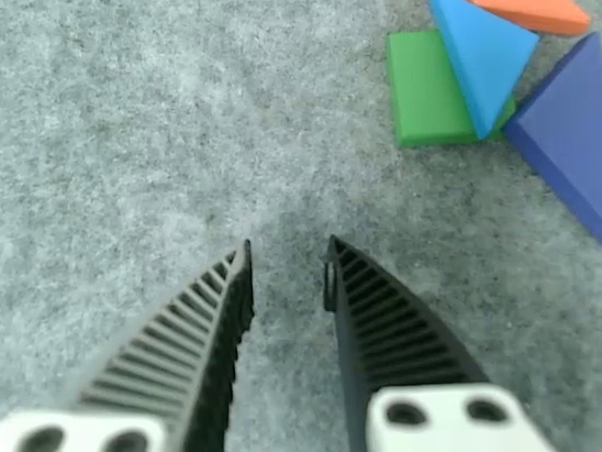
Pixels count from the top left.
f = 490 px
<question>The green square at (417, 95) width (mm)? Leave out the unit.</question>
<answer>19</answer>
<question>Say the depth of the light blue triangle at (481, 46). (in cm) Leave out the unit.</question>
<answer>13.7</answer>
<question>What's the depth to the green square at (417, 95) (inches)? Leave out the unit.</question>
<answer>5.6</answer>
